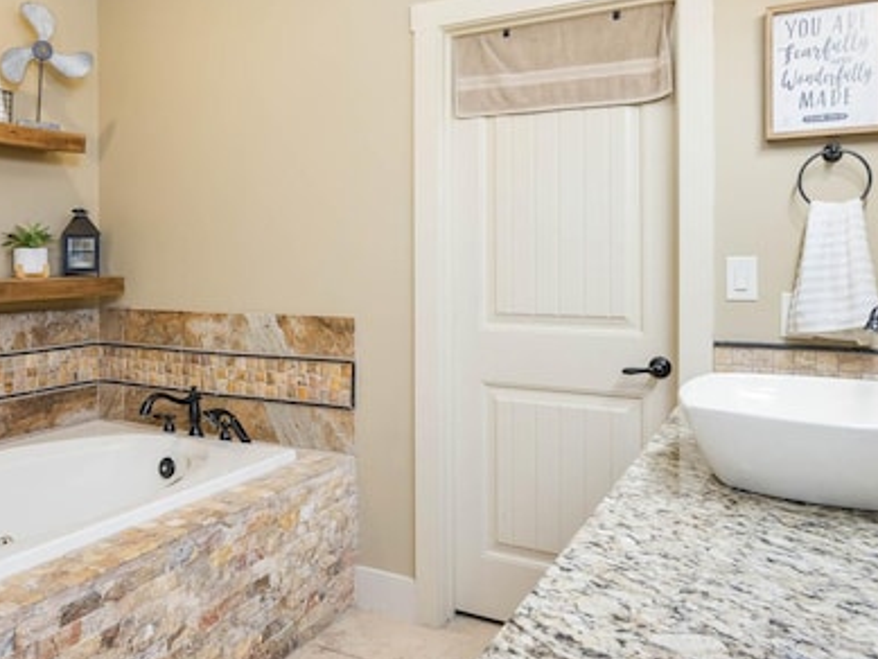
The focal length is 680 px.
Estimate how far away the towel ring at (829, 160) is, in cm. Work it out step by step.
Opposite edges: (795, 177), (874, 177)
Actual size ≈ 20.9 cm
Apparent size = 874 - 795 = 79 px
Depth = focal length × actual size / apparent size = 680 × 20.9 / 79 = 179.9 cm
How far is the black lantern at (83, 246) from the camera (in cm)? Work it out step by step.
Opposite edges: (80, 207), (79, 275)
Actual size ≈ 29.6 cm
Apparent size = √((80 - 79)² + (275 - 207)²) = 68 px
Depth = focal length × actual size / apparent size = 680 × 29.6 / 68 = 296.0 cm
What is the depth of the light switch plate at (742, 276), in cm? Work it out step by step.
Opposite edges: (742, 255), (742, 301)
Actual size ≈ 13.0 cm
Apparent size = 301 - 255 = 46 px
Depth = focal length × actual size / apparent size = 680 × 13.0 / 46 = 192.2 cm
